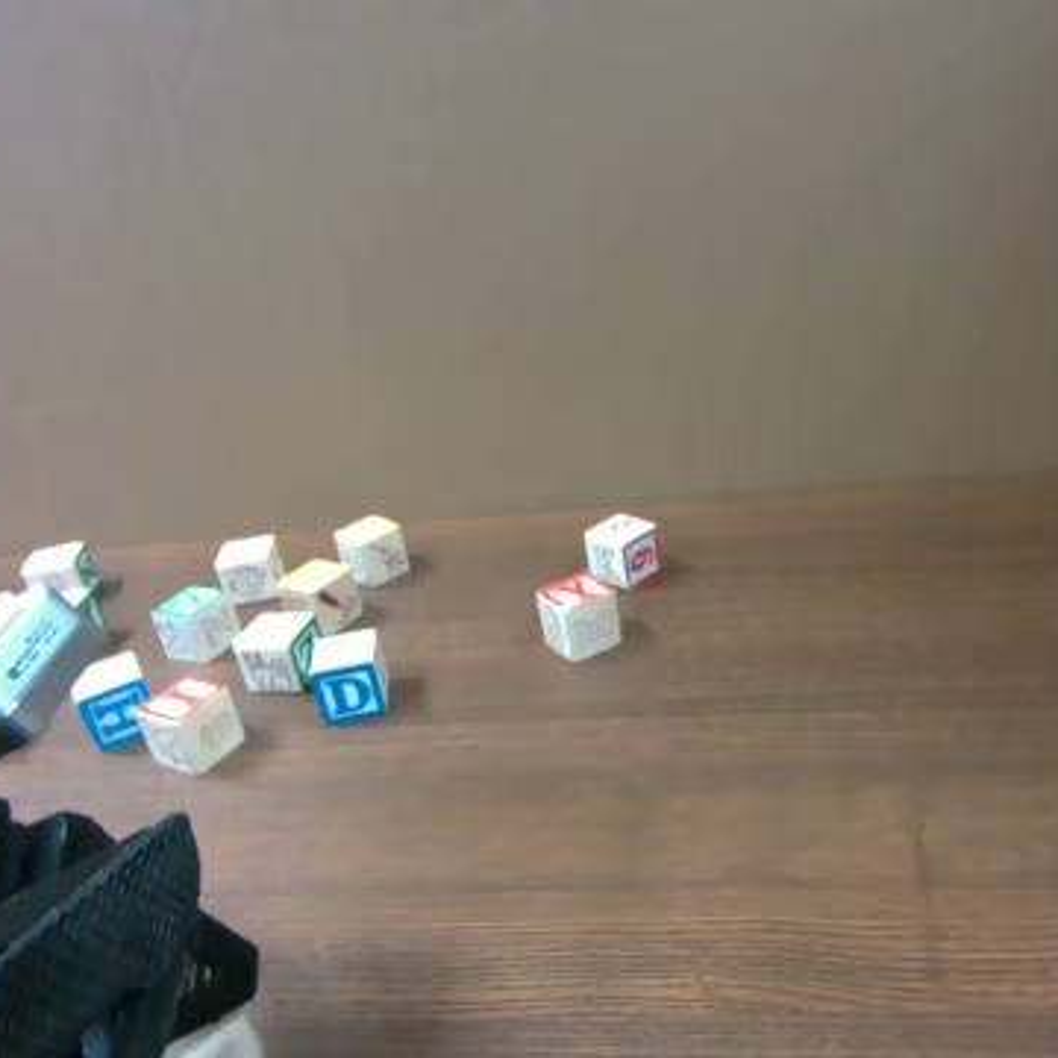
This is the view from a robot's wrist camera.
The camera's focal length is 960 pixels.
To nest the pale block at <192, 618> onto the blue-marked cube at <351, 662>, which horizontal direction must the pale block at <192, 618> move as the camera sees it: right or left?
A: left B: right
B: right
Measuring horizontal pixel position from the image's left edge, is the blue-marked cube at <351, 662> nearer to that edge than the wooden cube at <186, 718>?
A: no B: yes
A: no
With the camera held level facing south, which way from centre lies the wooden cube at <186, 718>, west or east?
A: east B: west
A: east
